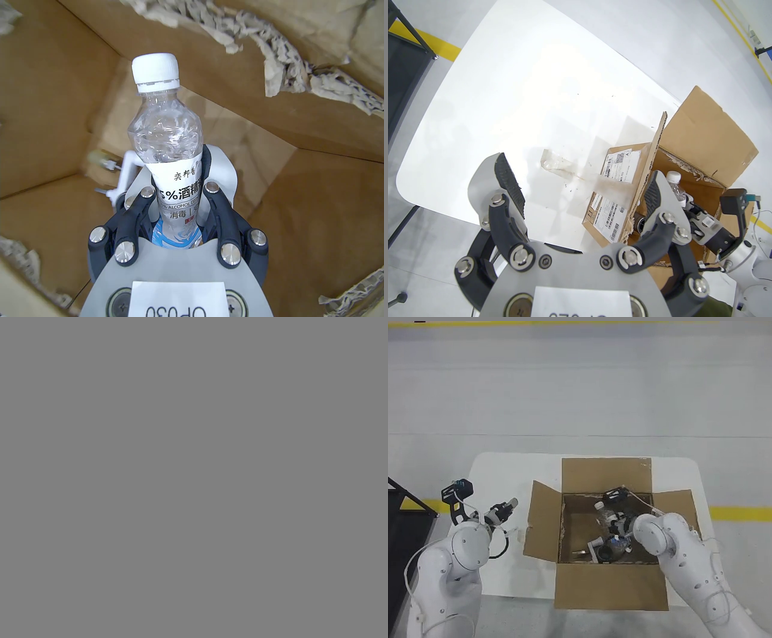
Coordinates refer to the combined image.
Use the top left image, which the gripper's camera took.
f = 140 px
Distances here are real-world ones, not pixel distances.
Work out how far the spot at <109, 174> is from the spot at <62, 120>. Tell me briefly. That's roughly 10.9 cm.
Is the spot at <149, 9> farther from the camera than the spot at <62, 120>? no
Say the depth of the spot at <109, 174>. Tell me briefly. It's about 25.4 cm away.
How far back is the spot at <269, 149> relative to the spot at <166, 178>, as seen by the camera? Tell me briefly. Depth difference is 10.8 cm.
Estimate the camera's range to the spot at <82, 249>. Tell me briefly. That's 16.3 cm.
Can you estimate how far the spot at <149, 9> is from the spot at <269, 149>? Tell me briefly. The distance is about 19.8 cm.
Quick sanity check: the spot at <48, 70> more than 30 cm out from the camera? no
